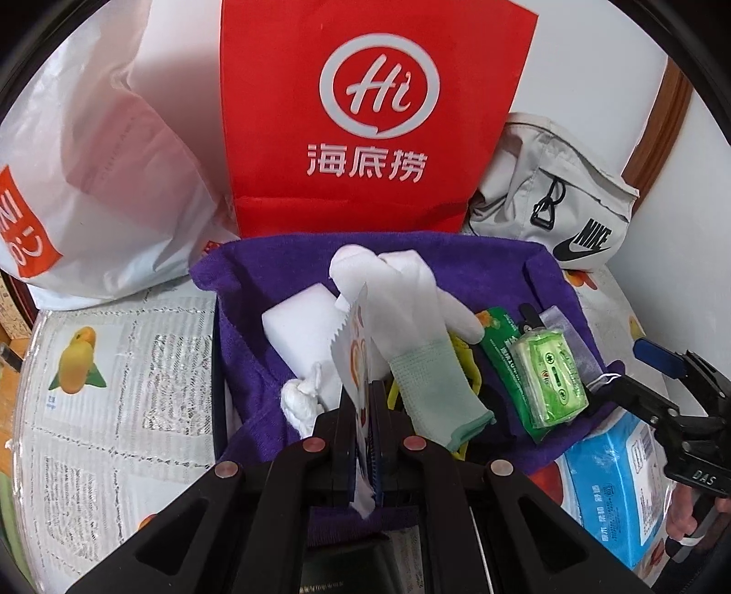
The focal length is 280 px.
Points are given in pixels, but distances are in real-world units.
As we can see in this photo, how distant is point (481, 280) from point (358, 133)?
0.607ft

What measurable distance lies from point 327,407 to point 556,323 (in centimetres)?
24.3

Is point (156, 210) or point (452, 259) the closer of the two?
point (156, 210)

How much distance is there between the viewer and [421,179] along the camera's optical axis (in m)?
0.22

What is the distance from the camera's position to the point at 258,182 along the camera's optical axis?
201 mm

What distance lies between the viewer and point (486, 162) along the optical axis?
0.684 feet

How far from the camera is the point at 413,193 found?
228mm

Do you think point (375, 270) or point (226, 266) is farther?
point (226, 266)

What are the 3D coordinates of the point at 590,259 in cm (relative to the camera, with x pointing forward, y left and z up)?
(30.9, -34.3, 8.7)

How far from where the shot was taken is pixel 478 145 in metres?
0.19

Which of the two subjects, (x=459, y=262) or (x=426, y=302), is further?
(x=459, y=262)

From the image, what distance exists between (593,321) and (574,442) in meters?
0.23

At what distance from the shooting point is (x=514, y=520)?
0.04m

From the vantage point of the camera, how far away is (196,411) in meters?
0.16

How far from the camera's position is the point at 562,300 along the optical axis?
24.5 cm

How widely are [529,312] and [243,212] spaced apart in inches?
11.49

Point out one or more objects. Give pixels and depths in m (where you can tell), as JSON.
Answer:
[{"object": "white sponge block", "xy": [302, 320], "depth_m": 0.175}, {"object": "green tissue pack", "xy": [548, 379], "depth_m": 0.183}, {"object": "green cuff", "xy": [439, 392], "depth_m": 0.142}, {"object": "grey Nike pouch", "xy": [562, 192], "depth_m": 0.237}, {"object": "blue tissue pack", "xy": [617, 498]}, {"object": "red paper bag", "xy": [375, 114], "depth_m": 0.164}]

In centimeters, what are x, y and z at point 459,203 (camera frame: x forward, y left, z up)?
(24.4, -9.5, 11.0)
